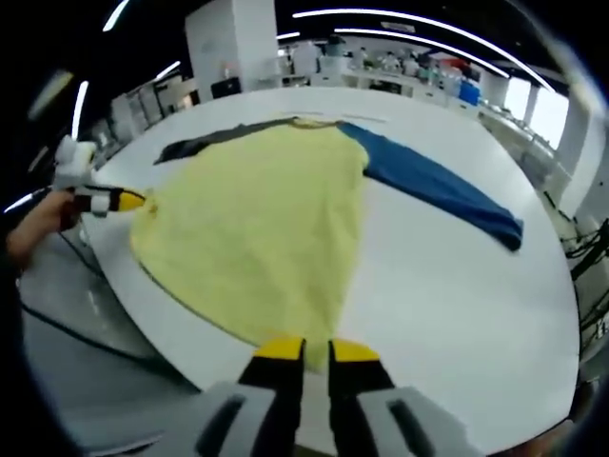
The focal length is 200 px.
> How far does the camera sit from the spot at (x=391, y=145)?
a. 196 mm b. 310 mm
b
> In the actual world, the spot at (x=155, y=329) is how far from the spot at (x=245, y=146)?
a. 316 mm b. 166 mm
a
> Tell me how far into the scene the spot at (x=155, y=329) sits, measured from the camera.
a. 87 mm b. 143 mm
b
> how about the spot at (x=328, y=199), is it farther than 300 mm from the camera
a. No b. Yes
a
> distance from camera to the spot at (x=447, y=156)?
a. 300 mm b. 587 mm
a
